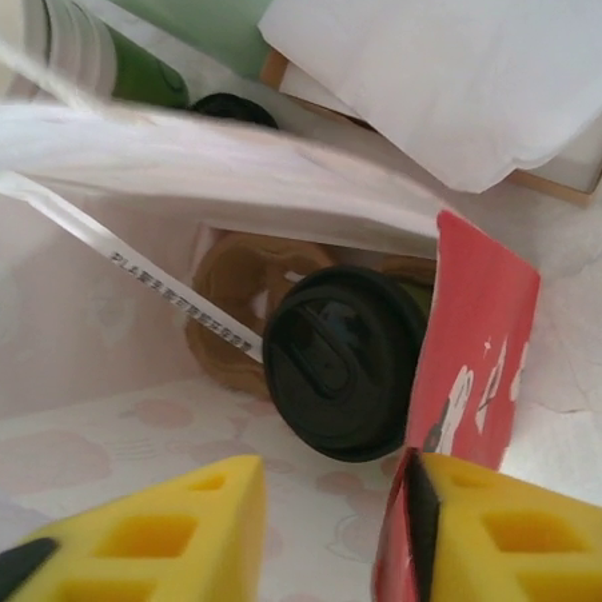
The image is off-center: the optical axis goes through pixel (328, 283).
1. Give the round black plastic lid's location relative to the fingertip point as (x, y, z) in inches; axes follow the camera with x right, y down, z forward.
0.2, 0.0, 5.5
